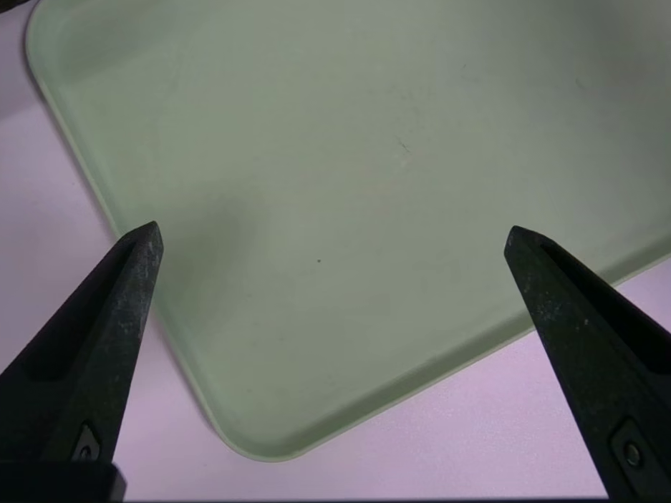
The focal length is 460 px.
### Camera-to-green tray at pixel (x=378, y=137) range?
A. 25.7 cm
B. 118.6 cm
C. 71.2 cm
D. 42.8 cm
A

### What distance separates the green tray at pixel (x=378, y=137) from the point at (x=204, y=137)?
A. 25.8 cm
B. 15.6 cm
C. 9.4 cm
C

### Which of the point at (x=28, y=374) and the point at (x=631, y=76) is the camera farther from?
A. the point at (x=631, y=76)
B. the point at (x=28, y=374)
A

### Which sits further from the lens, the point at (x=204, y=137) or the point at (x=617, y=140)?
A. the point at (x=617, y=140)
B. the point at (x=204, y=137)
A

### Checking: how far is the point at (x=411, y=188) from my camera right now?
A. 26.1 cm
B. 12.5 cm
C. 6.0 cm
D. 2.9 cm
A

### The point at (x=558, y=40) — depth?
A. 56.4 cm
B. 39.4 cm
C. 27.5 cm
C

